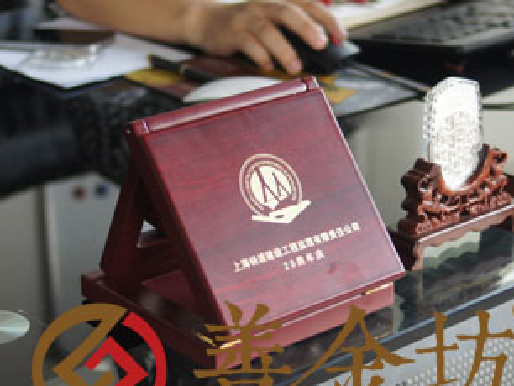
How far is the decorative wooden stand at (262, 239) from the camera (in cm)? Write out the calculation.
Edges: (81, 287), (378, 207)
Actual size across the view ≈ 15.9 cm
Size in pixels = √((378 - 81)² + (287 - 207)²) = 308 px
Focal length ≈ 1340 px
Distance = focal length × actual size / size in pixels = 1340 × 15.9 / 308 = 69.2 cm
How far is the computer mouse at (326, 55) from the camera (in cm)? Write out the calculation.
Edges: (283, 35), (359, 50)
Actual size across the view ≈ 8.4 cm
Size in pixels = √((359 - 283)² + (50 - 35)²) = 77 px
Distance = focal length × actual size / size in pixels = 1340 × 8.4 / 77 = 146.2 cm
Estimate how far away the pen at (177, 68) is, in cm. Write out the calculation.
Edges: (148, 57), (213, 80)
Actual size across the view ≈ 7.1 cm
Size in pixels = √((213 - 148)² + (80 - 57)²) = 69 px
Distance = focal length × actual size / size in pixels = 1340 × 7.1 / 69 = 137.9 cm
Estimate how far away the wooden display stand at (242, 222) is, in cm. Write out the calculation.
Edges: (81, 287), (378, 208)
Actual size across the view ≈ 15.9 cm
Size in pixels = √((378 - 81)² + (287 - 208)²) = 307 px
Distance = focal length × actual size / size in pixels = 1340 × 15.9 / 307 = 69.4 cm
